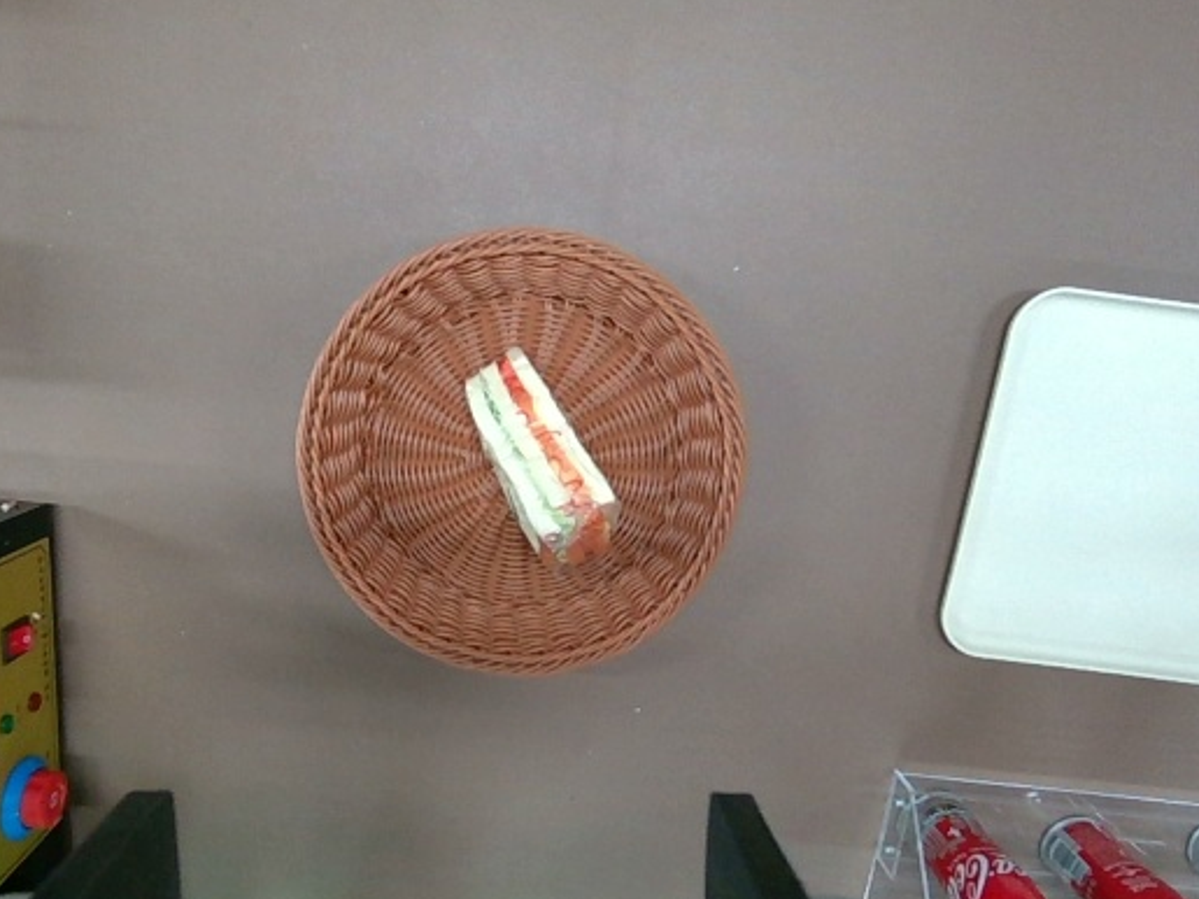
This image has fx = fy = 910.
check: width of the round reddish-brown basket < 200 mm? nope
